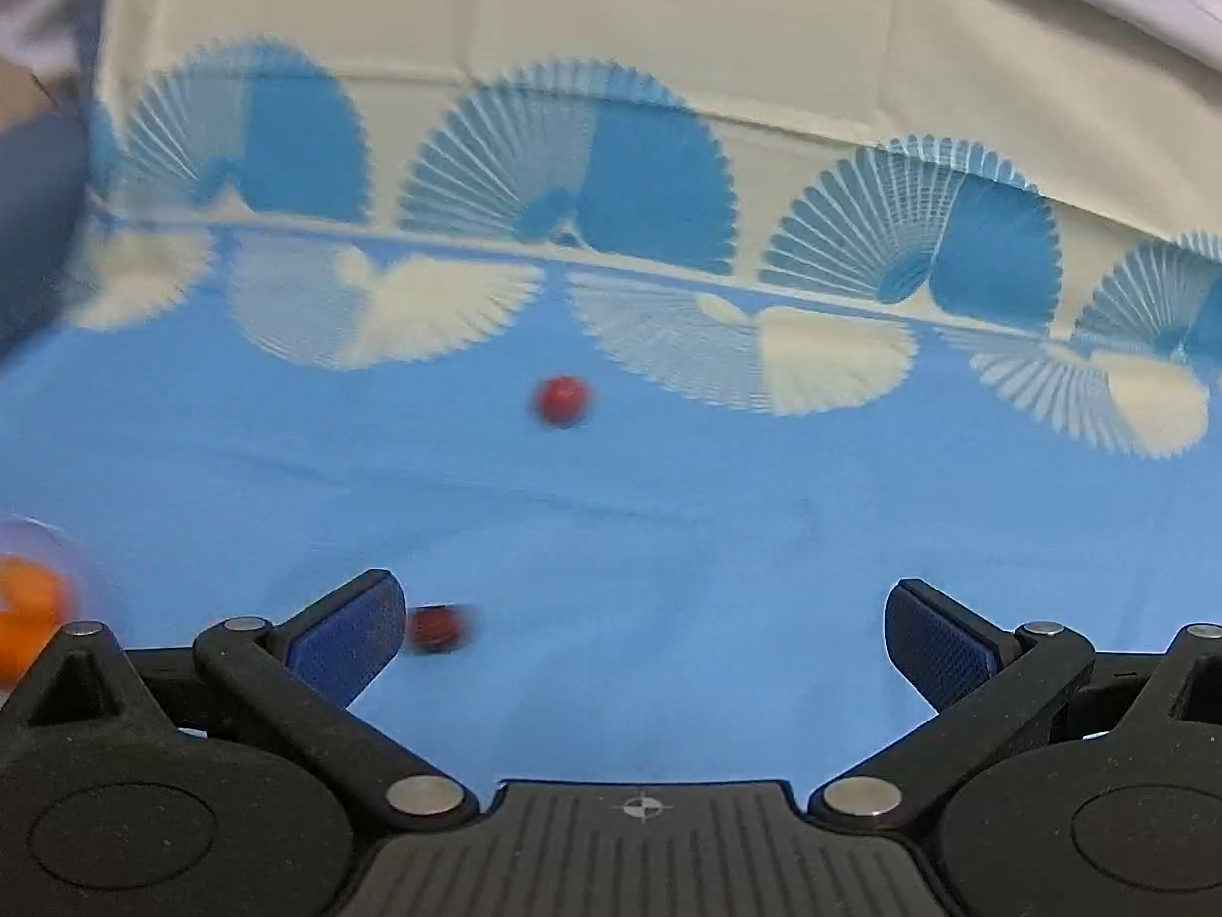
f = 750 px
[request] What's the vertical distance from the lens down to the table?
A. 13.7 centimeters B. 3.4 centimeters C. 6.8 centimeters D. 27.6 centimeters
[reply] D.
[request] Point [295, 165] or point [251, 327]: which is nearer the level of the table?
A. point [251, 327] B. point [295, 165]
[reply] A.
